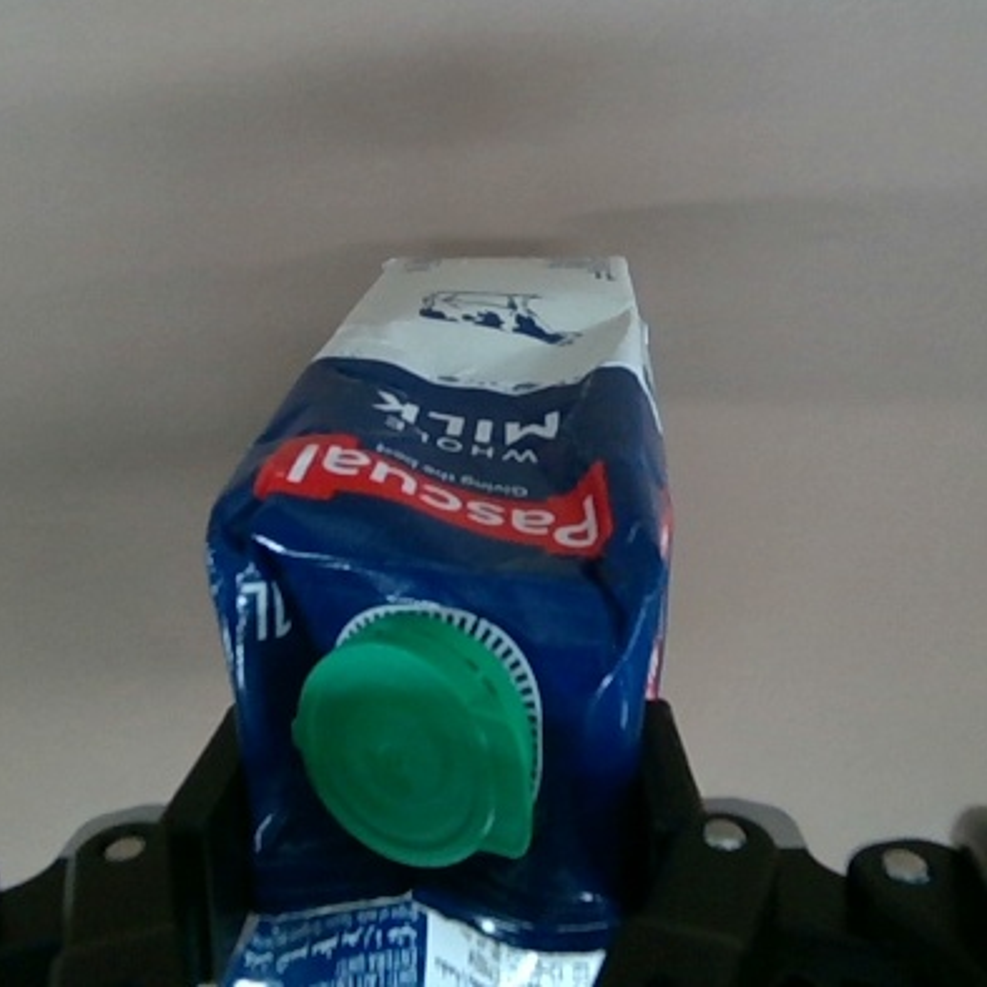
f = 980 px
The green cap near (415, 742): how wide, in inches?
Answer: around 1.2 inches
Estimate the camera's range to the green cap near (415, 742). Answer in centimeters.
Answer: around 12.2 centimeters
